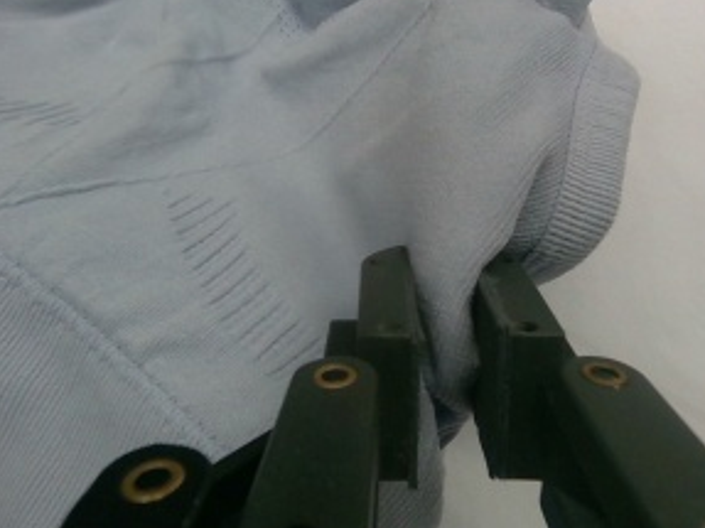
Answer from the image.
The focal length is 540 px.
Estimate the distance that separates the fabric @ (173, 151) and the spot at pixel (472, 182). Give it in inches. Roughly 5.2 in.
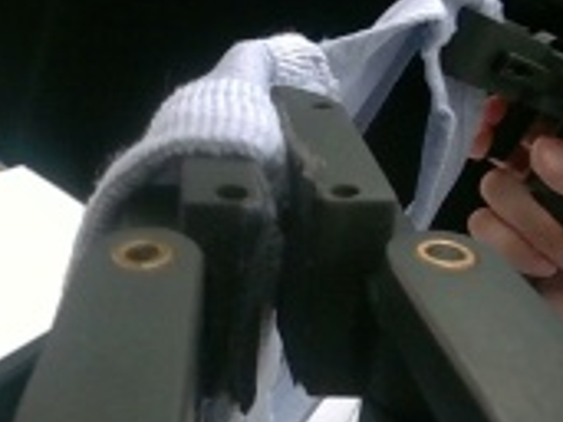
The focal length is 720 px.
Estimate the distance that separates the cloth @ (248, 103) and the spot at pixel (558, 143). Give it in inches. Roughly 7.9 in.
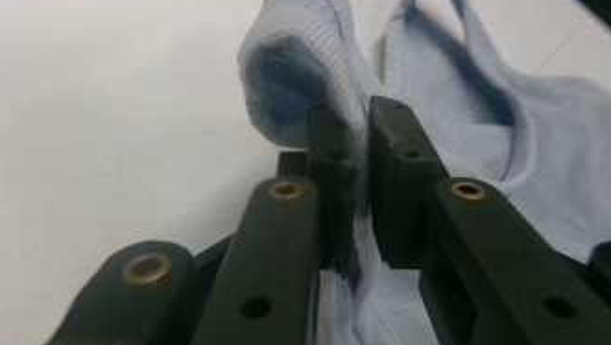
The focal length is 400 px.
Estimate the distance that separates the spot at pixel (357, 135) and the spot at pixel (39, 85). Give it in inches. Roughly 5.1 in.
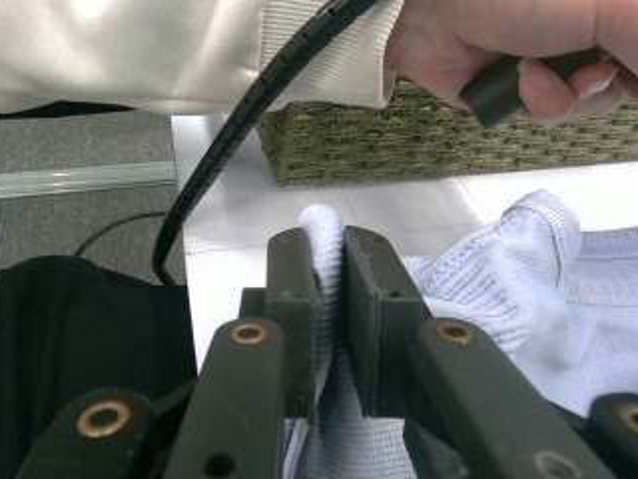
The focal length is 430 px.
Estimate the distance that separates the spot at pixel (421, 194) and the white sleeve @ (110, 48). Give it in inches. Roughly 8.2 in.
